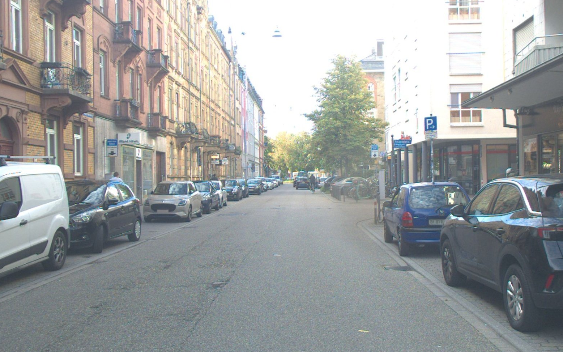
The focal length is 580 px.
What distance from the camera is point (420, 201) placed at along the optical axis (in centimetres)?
1230

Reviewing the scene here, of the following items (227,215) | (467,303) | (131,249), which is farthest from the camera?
(227,215)

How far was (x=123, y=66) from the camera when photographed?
29.8 meters

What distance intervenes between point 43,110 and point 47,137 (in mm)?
1291

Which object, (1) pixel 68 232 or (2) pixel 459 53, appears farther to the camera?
(2) pixel 459 53

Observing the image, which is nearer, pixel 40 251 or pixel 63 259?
pixel 40 251

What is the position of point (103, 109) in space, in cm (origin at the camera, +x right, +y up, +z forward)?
(-806, 288, 2660)

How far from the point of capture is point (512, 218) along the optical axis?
5.62 meters

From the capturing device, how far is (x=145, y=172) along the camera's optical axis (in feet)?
115

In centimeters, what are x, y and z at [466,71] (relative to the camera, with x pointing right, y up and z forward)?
(1048, 563, 3282)

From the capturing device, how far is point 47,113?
20522 millimetres

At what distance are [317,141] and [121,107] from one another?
26694mm

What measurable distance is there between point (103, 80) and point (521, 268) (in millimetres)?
24710

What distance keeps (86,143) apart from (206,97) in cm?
3159

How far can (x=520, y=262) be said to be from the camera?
6000 millimetres

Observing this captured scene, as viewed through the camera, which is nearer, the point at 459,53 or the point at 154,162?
the point at 459,53

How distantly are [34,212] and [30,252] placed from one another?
0.69 meters

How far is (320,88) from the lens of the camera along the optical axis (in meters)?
55.5

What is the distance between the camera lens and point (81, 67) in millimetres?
24554

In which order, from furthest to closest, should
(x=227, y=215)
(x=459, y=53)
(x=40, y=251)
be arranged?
(x=459, y=53) > (x=227, y=215) > (x=40, y=251)

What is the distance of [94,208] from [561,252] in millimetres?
9699

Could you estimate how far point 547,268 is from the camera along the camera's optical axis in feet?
17.7

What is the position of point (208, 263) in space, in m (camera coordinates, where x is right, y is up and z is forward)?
(-1.32, -1.51, 10.57)
